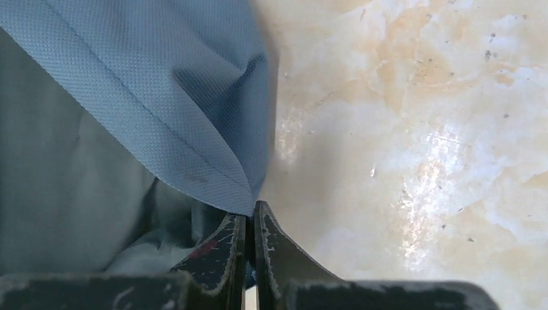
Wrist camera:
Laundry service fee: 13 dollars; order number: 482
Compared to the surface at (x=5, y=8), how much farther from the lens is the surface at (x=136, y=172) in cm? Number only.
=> 7.3
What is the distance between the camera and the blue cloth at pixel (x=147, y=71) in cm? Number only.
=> 11.1
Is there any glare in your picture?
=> Yes, on the shiny surface at the right.
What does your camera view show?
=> A dark gripper is closed on a piece of blue-grey fabric above a shiny, mottled cream and tan surface.
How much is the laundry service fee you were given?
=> 13 dollars
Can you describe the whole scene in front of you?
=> Folded blue-grey fabric fills much of the left side, with a darker grey-green area of material below it. Dark gripper fingers at the bottom meet at the fabric's edge. The right side is a glossy, mottled cream and tan surface with small dark specks.
